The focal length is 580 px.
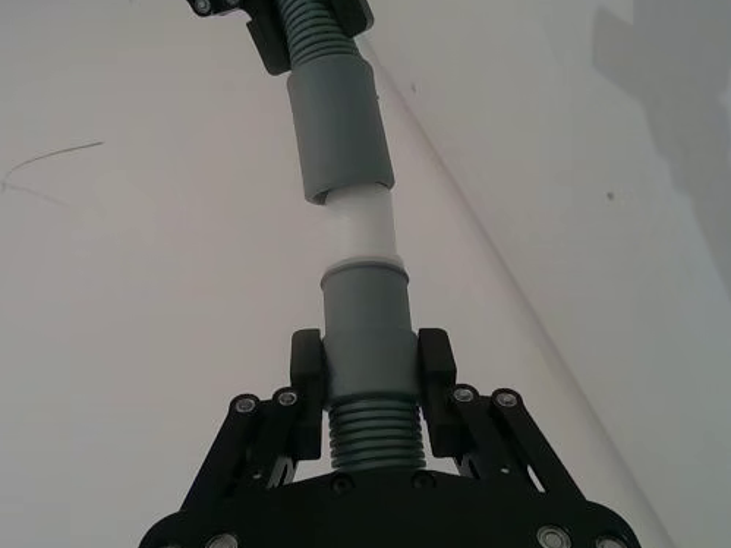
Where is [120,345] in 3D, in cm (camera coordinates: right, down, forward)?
(-22.5, 6.5, 52.2)

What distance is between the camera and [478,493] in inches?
4.42

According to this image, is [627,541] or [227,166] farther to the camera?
[227,166]

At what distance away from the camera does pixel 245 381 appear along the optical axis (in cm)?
51.6

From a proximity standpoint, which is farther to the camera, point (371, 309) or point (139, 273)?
point (139, 273)

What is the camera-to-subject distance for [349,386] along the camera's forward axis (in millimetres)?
153

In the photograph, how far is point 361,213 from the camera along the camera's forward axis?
0.560 feet

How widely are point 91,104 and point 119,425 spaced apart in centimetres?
34.8

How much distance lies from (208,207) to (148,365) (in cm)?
16.9

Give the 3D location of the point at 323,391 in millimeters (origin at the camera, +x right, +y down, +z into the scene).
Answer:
(-11, 31, 152)

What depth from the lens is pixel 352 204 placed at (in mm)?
172

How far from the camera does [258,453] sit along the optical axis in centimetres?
13.6

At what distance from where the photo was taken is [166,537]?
0.338 feet

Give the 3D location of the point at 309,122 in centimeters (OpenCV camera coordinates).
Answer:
(-1.7, -4.6, 17.5)

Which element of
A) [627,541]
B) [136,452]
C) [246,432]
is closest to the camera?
[627,541]

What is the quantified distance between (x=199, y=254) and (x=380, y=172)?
422 millimetres

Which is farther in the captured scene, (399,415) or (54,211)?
(54,211)

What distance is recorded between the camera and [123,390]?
50.7 cm

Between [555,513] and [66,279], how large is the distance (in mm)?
543

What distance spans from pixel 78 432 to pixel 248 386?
0.151 m

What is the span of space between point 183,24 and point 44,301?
35.5 cm

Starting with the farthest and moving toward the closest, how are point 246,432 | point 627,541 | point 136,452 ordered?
point 136,452
point 246,432
point 627,541

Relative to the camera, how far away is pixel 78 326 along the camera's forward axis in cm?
52.6
